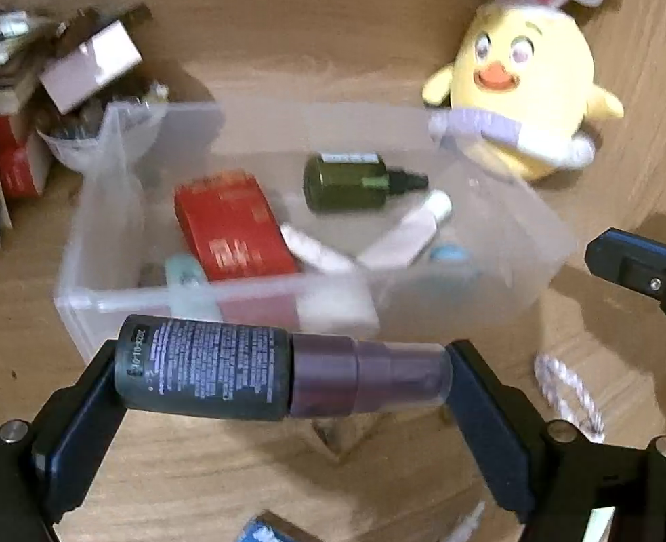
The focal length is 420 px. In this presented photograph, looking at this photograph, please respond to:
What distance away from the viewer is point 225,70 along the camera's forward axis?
339mm

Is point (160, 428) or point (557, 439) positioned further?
point (160, 428)

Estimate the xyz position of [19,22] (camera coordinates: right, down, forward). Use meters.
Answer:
(-0.184, -0.146, 0.162)

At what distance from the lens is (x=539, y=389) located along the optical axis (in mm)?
229

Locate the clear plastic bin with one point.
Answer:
(86, 296)

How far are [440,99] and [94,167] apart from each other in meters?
0.36

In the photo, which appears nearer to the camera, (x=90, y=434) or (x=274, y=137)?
(x=90, y=434)

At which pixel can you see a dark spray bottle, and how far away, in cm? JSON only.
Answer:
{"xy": [262, 378], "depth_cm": 9.3}

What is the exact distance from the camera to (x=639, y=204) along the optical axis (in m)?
0.33

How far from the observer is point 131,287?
0.21m

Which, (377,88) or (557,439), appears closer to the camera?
(557,439)

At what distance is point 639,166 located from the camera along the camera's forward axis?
32.4 centimetres

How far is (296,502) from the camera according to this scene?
0.17 m

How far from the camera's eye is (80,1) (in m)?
0.24

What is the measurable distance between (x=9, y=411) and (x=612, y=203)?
1.718 feet

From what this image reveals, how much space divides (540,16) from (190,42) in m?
0.32

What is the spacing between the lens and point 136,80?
287 millimetres

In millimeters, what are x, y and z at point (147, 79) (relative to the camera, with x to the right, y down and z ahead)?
(-152, -158, 294)

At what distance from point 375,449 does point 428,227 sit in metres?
0.16
